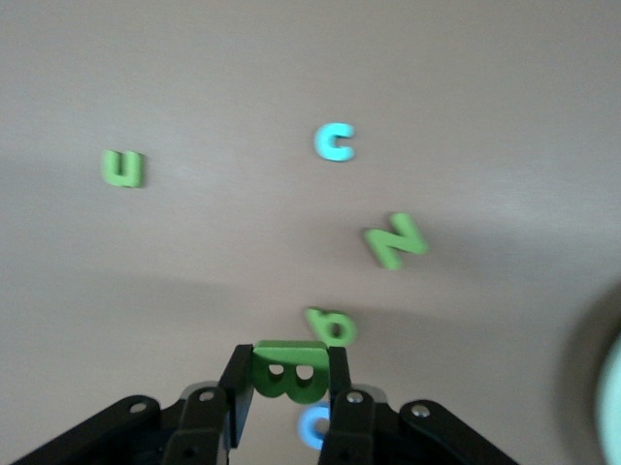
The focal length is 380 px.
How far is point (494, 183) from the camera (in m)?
0.26
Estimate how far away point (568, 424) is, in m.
0.27
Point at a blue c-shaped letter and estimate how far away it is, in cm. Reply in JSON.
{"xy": [326, 135], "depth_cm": 24.7}
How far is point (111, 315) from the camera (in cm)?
26.9
